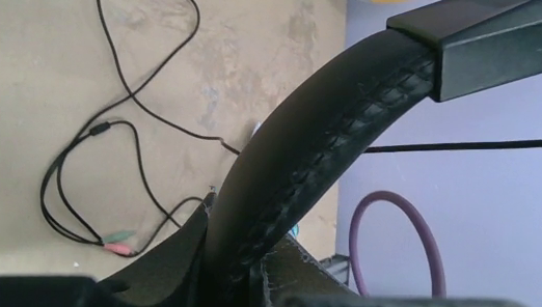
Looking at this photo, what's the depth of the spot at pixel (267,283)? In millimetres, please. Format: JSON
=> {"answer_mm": 80}
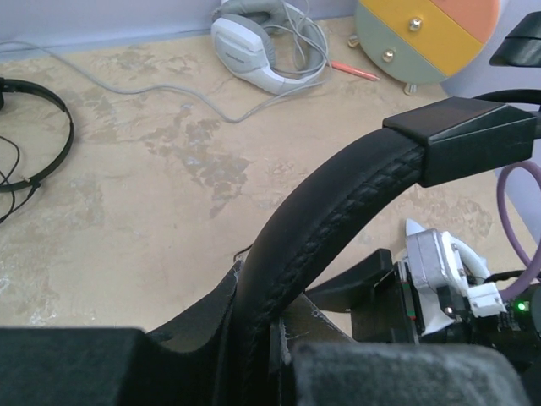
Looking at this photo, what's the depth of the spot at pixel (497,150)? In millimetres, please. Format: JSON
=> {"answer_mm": 76}
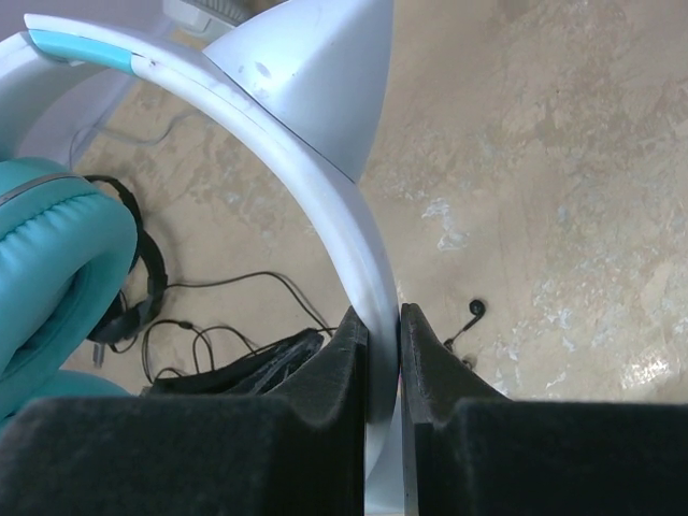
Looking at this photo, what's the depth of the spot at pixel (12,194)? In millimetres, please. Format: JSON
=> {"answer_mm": 125}
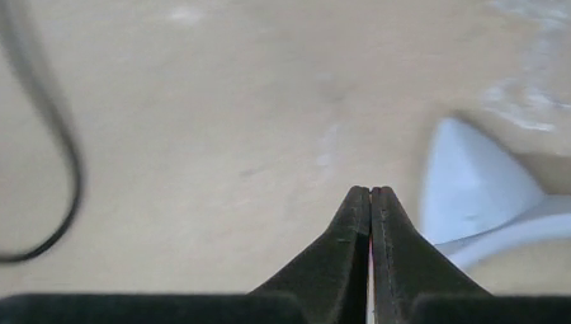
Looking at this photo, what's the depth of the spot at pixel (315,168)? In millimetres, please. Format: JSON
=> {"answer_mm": 236}
